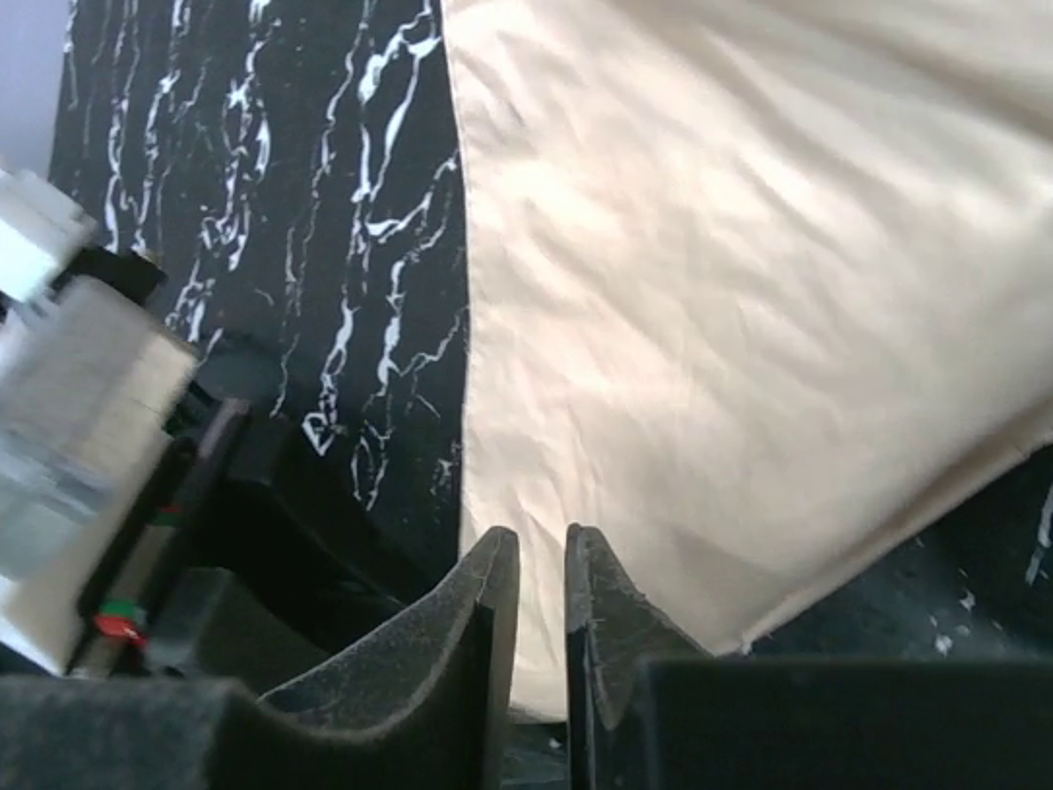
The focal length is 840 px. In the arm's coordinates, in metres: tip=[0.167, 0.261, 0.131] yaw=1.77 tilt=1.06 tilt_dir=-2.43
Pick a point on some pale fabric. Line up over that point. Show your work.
Pale fabric: pixel (879, 200)
Spot straight below the gripper: (772, 509)
Offset right in the picture ≈ 0.031 m
Offset up in the picture ≈ 0.072 m
Picture right, in the arm's axes = (cos(yaw), sin(yaw)) = (cos(1.77), sin(1.77)) = (-0.198, 0.980)
Picture up, in the arm's axes = (-sin(yaw), cos(yaw)) = (-0.980, -0.198)
Move = offset right * picture right + offset up * picture up = 0.031 * (-0.198, 0.980) + 0.072 * (-0.980, -0.198) = (-0.077, 0.016) m
Target = tip + move = (0.167, 0.261) + (-0.077, 0.016) = (0.090, 0.277) m
Distance to move = sqrt((-0.077)^2 + 0.016^2) = 0.079 m
Lined up to begin with (within 0.02 m)? 0.079 >= 0.02, so no
